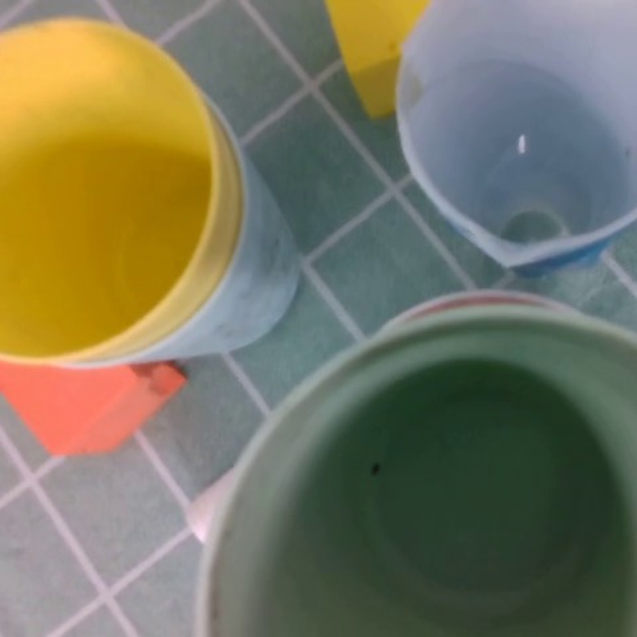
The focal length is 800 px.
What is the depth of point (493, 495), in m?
0.18
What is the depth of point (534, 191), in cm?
28.0
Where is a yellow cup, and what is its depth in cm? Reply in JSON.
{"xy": [122, 198], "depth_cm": 25.0}
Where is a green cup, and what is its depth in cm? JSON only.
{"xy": [475, 474], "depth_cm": 18.1}
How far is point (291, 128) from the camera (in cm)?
29.8
